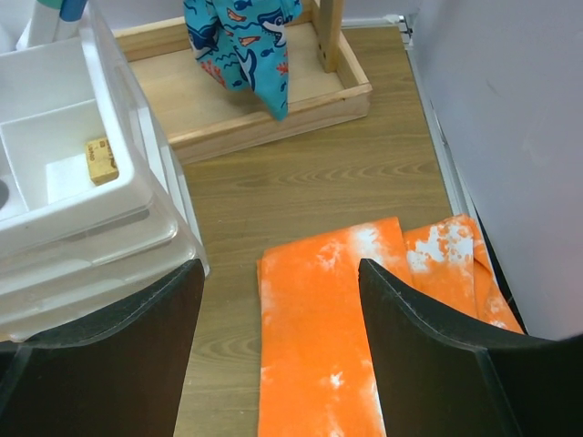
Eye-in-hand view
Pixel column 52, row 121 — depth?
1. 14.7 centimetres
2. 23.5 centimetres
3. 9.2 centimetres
2. 23.5 centimetres
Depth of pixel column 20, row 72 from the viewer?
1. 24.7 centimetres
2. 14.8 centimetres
1. 24.7 centimetres
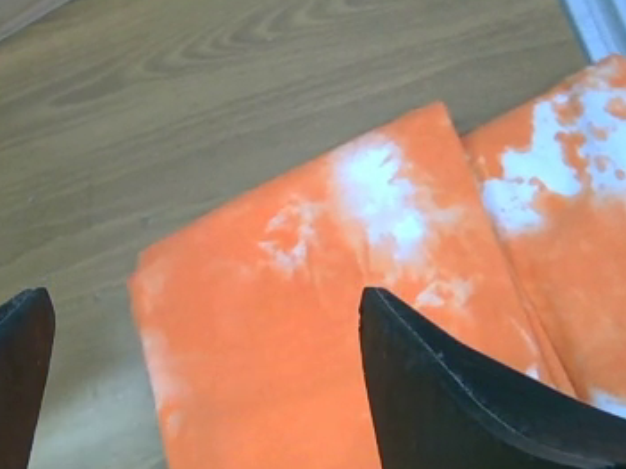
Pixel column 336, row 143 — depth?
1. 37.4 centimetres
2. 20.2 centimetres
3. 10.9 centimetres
1. 37.4 centimetres
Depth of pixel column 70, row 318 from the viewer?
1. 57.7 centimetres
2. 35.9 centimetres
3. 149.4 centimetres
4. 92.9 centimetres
2. 35.9 centimetres
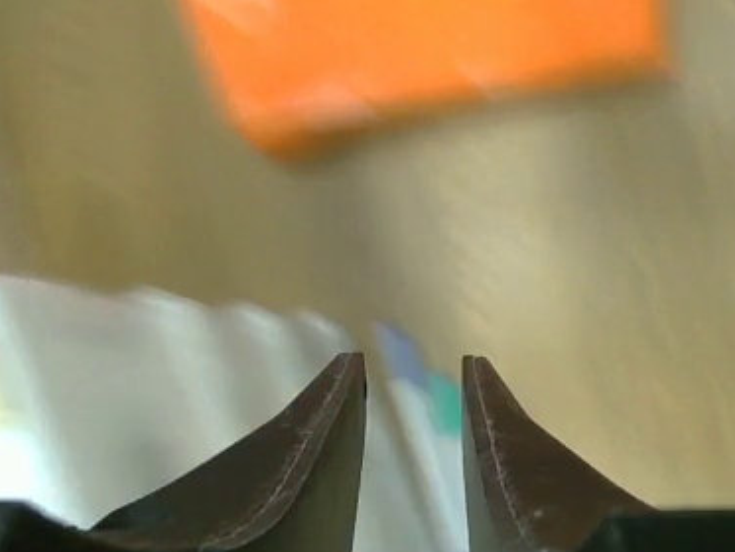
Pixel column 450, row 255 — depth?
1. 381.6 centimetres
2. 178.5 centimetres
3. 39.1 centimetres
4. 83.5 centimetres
3. 39.1 centimetres
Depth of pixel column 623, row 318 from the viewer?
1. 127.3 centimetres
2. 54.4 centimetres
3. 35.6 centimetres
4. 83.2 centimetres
3. 35.6 centimetres
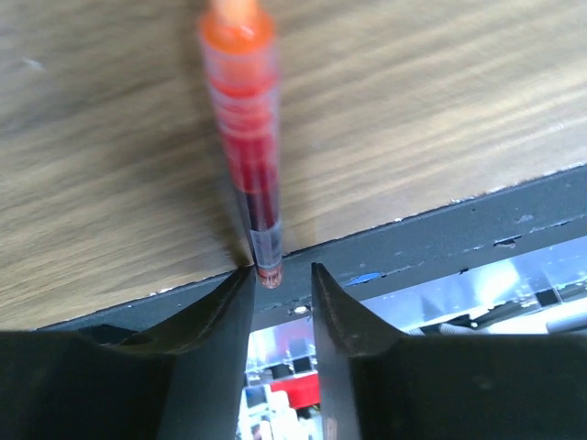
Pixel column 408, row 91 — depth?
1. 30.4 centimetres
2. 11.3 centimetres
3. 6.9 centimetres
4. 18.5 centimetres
3. 6.9 centimetres
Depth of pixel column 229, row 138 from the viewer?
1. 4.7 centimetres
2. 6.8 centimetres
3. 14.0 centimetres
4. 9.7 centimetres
2. 6.8 centimetres
